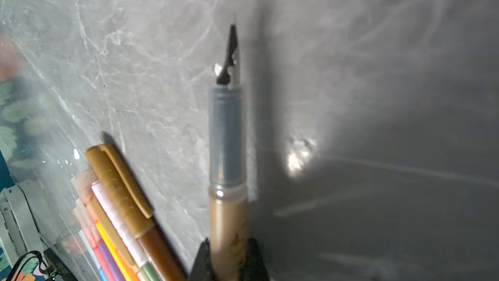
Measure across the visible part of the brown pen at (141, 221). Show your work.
True span ≈ 1.5 cm
Edge pixels: (128, 229), (152, 215)
Apparent span = √((152 - 128)² + (229 - 215)²) = 28 px
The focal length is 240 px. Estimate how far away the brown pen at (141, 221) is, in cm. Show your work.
Distance = focal length × true span / apparent span = 240 × 1.5 / 28 = 12.9 cm
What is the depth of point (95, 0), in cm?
11.5
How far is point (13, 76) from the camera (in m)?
0.26
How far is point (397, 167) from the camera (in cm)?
5.6
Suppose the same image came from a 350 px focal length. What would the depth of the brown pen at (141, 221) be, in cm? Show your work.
Distance = focal length × true span / apparent span = 350 × 1.5 / 28 = 18.8 cm
